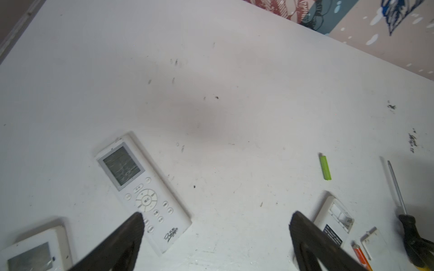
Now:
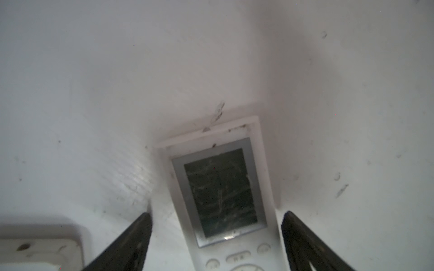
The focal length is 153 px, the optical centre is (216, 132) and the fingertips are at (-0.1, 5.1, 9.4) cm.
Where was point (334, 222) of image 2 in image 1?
[186, 162]
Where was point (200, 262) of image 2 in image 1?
[122, 198]
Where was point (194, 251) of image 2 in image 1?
[117, 194]
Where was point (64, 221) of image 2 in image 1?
[54, 218]
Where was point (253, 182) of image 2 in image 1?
[132, 156]
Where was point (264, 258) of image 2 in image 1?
[149, 183]
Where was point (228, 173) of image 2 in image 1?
[121, 156]
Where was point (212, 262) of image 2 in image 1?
[127, 195]
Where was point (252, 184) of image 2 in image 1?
[132, 157]
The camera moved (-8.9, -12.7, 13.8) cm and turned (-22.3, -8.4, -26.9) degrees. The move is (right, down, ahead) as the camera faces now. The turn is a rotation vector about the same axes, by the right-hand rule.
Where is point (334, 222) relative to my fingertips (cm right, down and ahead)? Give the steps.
In image 1: (186, 162)
Lens distortion: small
With the camera's turn undone = (186, 162) rotated by (22.3, 8.4, 26.9) degrees = (212, 92)
Shift in y = 92 - 222 = -130 px
Pixels from centre = 92 - 132 = -40 px
Depth = (focal length * move down - pixels from centre * move ahead) / shift = (153 * (-12.7) - (-40) * 13.8) / (-130) = (-1943.1 - (-552)) / (-130) = -1391.1 / (-130) = 10.7 cm
Right of the camera: about 8.3 cm
Down from the camera: about 5.9 cm
From the fingertips = (right, down, depth) - fingertips = (8.3, 5.9, 10.7) - (-0.1, 5.1, 9.4) = (8.4, 0.8, 1.3) cm
Would closing now pinch that exact spot? no
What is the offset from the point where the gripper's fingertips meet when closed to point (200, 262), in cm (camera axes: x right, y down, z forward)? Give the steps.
In image 1: (122, 198)
Lens distortion: small
With the camera's turn undone = (122, 198) rotated by (22.3, 8.4, 26.9) degrees = (148, 96)
Shift in y = 96 - 262 = -166 px
Pixels from centre = 96 - 132 = -36 px
Depth = (focal length * move down - pixels from centre * move ahead) / shift = (153 * (-12.7) - (-36) * 13.8) / (-166) = (-1943.1 - (-496.8)) / (-166) = -1446.3 / (-166) = 8.7 cm
Right of the camera: about -0.9 cm
Down from the camera: about 7.0 cm
From the fingertips = (right, down, depth) - fingertips = (-0.9, 7.0, 8.7) - (-0.1, 5.1, 9.4) = (-0.8, 1.9, -0.7) cm
Would closing now pinch that exact spot? maybe
